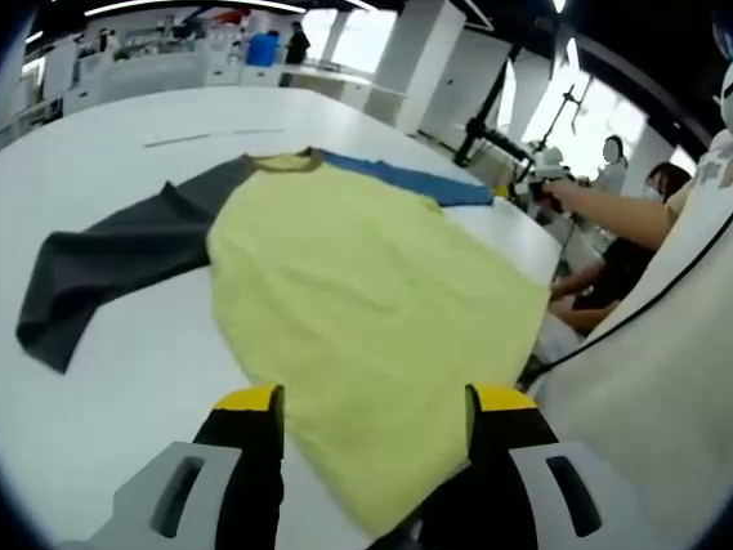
Kindly provide the distance between the garment @ [362, 291] and pixel [371, 374]. (Unit: meters)
0.078 m
Depth reading at the garment @ [362, 291]? (Unit: meters)
0.238 m
Along the camera's viewing axis, how much farther is pixel [384, 170] than pixel [303, 224]? (Unit: meters)
0.181 m
